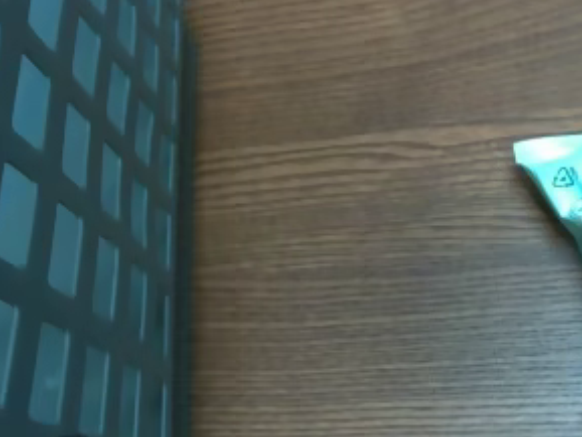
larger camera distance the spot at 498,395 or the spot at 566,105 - The spot at 566,105.
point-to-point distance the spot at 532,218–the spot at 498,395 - 8.2 cm.
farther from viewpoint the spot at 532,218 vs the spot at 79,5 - The spot at 532,218.
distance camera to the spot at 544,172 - 26.6 cm.
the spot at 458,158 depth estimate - 31.0 cm.
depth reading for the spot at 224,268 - 32.8 cm.
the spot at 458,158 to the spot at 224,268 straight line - 12.5 cm.
